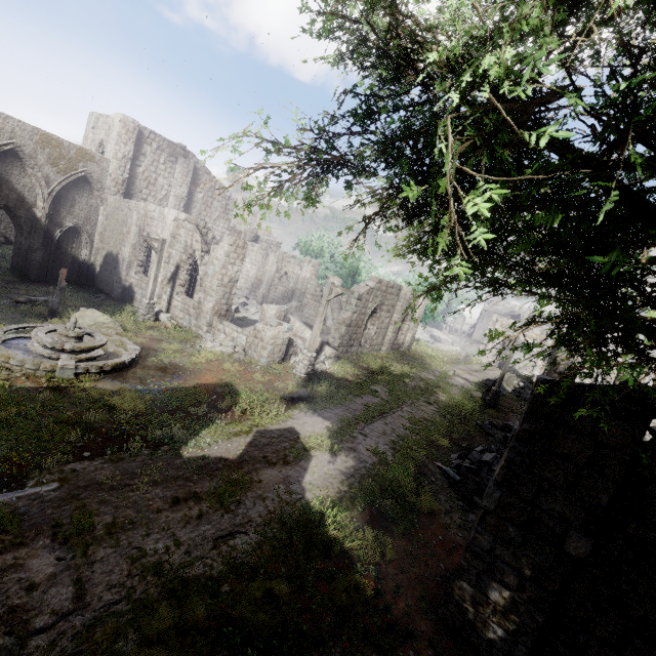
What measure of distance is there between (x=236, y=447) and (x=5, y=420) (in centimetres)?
517

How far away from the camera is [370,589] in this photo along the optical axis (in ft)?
19.6

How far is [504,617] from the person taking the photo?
528cm

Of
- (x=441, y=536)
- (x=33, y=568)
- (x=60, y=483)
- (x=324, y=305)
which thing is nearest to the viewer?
(x=33, y=568)

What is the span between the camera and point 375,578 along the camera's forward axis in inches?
244

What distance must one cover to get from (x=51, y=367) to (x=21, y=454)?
12.2ft

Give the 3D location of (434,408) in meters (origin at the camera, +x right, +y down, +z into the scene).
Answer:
(5.48, 4.15, 16.94)

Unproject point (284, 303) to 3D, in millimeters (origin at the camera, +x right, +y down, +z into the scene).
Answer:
(-4549, -2515, 34250)

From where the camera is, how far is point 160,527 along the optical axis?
5.91m

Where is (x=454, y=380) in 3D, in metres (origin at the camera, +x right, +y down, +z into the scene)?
(9.66, 4.03, 25.03)

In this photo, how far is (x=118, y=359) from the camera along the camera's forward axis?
11.2 meters

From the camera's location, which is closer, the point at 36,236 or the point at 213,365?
the point at 213,365

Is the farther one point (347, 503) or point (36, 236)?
point (36, 236)

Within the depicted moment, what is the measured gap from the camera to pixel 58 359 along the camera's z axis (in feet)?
33.7

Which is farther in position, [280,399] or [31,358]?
[280,399]

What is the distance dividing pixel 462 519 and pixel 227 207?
34.2 m

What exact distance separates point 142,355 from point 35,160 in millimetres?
18585

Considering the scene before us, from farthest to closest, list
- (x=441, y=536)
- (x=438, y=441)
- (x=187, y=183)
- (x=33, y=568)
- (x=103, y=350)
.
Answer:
(x=187, y=183) > (x=438, y=441) > (x=103, y=350) > (x=441, y=536) > (x=33, y=568)

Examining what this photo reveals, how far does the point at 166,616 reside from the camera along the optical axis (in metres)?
4.49

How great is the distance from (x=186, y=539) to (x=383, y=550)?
3894 mm

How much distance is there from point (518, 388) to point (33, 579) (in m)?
33.4

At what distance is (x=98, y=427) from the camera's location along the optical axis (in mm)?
8125

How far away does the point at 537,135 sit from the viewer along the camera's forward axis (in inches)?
95.6
